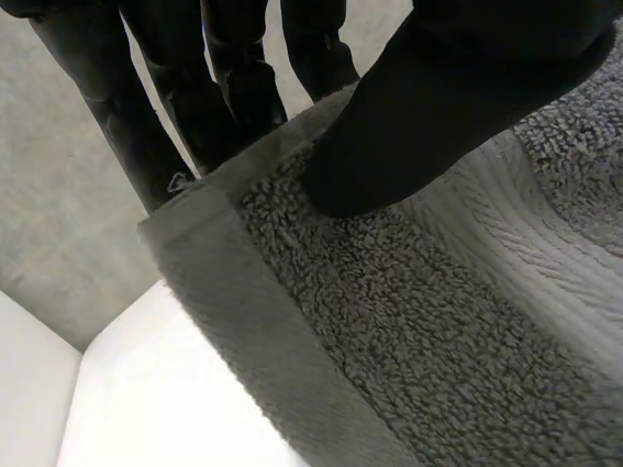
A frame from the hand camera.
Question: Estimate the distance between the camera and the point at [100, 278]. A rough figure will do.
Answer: 64 centimetres.

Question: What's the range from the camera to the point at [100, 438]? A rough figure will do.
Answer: Estimated at 41 centimetres.

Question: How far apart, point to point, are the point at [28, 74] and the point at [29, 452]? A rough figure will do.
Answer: Estimated: 45 centimetres.

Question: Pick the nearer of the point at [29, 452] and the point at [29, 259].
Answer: Closer: the point at [29, 452]

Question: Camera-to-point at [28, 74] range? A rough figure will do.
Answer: Depth: 54 centimetres.

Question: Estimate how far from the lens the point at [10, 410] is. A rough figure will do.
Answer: Looks like 44 centimetres.

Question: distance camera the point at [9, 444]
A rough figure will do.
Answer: Estimated at 41 centimetres.

